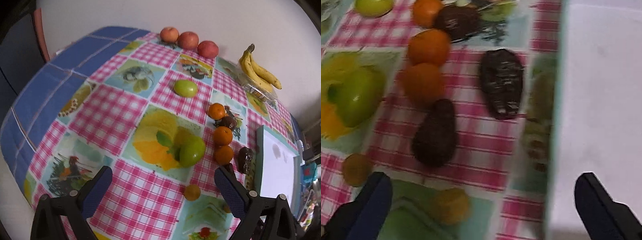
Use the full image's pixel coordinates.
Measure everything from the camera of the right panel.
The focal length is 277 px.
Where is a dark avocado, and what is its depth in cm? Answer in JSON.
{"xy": [436, 135], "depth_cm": 18.4}
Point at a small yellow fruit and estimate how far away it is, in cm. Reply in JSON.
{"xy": [453, 205], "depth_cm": 16.7}
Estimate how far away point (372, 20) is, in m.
0.309
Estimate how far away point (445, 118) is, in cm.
19.6
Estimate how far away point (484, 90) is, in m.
0.205
